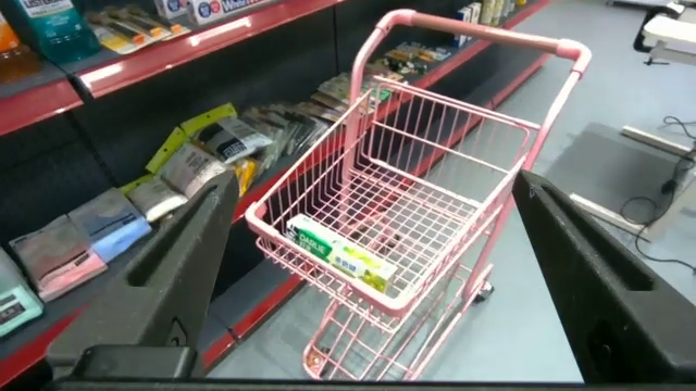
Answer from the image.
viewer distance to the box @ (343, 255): 62.5 centimeters
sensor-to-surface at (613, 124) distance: 199.6 centimeters
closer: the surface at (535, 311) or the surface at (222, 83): the surface at (222, 83)
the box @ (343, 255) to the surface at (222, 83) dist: 70.8 centimeters
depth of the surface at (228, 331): 111.9 centimeters
